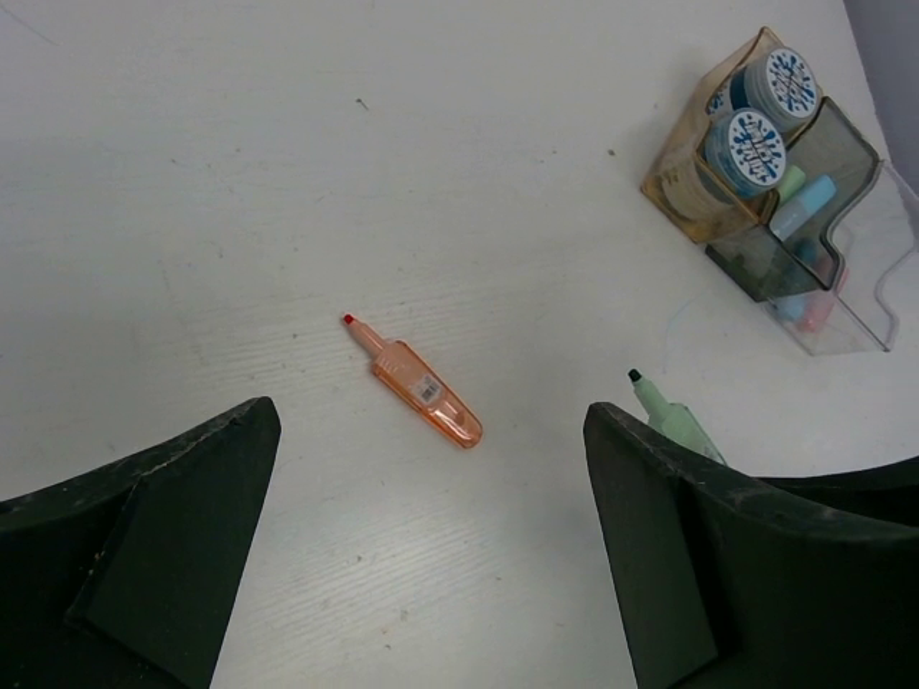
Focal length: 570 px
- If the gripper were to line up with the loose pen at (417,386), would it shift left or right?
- left
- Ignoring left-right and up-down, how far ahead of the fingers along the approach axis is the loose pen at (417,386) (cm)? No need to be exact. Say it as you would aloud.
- twelve centimetres
